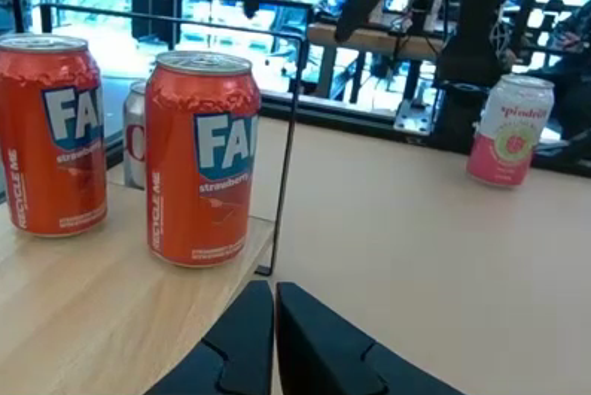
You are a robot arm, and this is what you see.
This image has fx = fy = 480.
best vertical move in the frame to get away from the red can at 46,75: down
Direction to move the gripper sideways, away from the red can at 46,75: right.
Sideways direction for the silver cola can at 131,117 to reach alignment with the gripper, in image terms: right.
